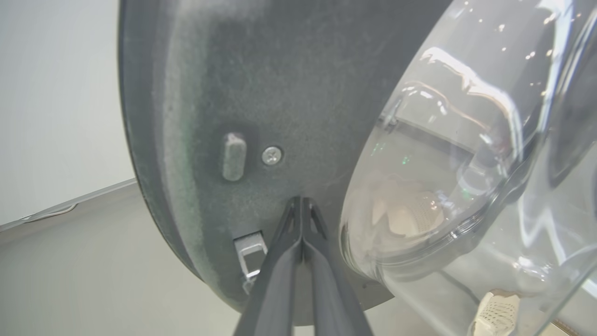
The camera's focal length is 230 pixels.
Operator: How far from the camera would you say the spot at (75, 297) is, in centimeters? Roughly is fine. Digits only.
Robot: 40
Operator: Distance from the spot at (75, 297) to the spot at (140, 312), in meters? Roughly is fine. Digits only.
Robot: 0.13
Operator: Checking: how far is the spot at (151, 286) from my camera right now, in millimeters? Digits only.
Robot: 447
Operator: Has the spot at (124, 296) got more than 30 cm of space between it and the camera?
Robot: yes
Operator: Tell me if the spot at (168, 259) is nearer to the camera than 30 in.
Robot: yes
